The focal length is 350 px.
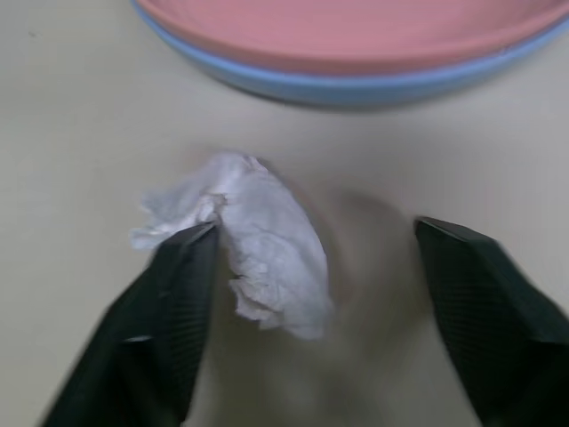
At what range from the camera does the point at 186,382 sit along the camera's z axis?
2.73 inches

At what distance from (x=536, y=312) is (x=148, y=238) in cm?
9.1

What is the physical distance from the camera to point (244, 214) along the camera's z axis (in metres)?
0.093

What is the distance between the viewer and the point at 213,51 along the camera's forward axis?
0.375 ft

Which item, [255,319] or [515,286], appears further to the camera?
[255,319]

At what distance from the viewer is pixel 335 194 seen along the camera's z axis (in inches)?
4.66

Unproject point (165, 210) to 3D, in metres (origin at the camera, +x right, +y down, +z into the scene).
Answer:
(-0.032, -0.001, 0.099)

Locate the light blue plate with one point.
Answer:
[355,90]

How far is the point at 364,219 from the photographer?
11.4 cm

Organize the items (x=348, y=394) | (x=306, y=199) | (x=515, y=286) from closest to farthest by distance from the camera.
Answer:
(x=515, y=286) → (x=348, y=394) → (x=306, y=199)

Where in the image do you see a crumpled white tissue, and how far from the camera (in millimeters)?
(266,240), 95 millimeters

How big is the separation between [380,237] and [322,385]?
4.7 cm

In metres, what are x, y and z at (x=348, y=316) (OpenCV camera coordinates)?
(0.019, 0.028, 0.097)

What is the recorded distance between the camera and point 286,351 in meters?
0.093

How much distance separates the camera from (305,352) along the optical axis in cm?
9.3

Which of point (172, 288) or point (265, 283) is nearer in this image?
point (172, 288)

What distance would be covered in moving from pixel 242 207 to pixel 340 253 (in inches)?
1.34

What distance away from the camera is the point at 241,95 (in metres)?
0.138

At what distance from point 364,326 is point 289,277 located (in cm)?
2.5
